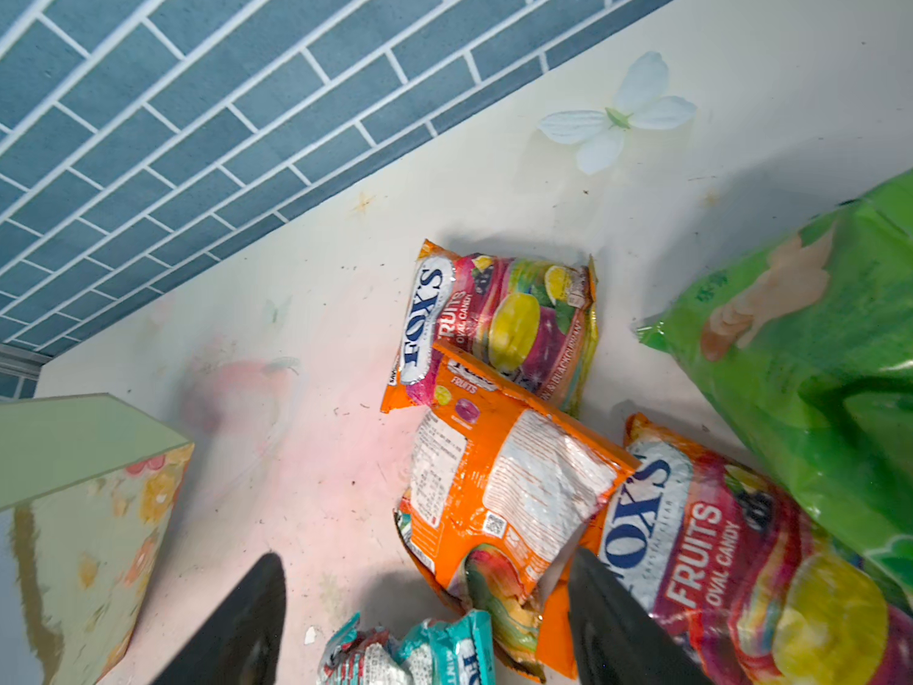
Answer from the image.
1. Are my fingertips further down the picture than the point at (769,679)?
no
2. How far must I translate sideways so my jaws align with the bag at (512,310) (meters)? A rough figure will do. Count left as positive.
-0.07
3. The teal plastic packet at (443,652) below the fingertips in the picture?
yes
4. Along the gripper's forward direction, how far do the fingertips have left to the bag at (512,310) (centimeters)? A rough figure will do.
19
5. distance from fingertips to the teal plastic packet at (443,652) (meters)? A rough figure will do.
0.15
